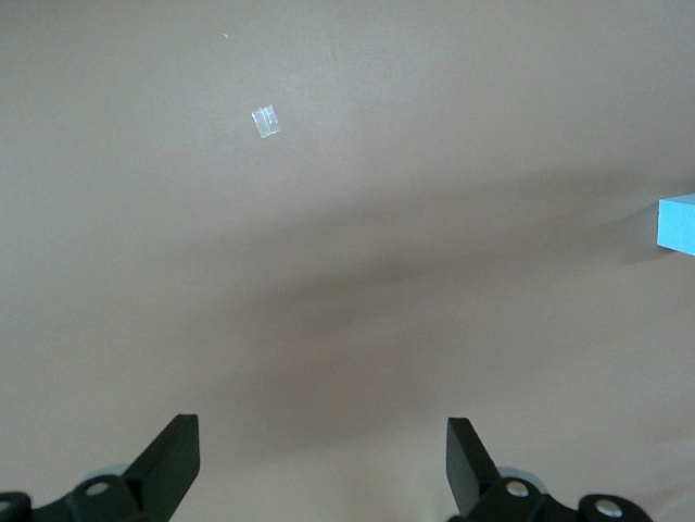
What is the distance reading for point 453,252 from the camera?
524 mm

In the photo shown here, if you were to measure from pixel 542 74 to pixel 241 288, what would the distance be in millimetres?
427

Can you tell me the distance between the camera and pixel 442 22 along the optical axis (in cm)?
44.1

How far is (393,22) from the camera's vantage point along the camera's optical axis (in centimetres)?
43.9

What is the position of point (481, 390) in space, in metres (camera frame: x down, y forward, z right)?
(0.174, 0.584, 0.182)

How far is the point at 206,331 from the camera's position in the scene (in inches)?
20.94

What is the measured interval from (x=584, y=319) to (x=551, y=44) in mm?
345

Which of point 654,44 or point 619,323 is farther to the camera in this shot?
point 619,323

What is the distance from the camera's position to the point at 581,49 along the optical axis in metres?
0.460

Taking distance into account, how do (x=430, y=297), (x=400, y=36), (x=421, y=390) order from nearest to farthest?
(x=400, y=36) < (x=430, y=297) < (x=421, y=390)

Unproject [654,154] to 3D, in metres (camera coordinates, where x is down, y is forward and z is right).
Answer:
(-0.133, 0.500, 0.364)

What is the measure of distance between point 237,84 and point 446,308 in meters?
0.362

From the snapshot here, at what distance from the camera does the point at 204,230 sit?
494 millimetres

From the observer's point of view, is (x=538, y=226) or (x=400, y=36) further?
(x=538, y=226)

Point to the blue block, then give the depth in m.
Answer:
(677,226), 0.512 m

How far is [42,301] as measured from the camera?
0.506 m

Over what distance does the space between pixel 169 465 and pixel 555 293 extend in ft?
1.740

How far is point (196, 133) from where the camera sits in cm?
46.0
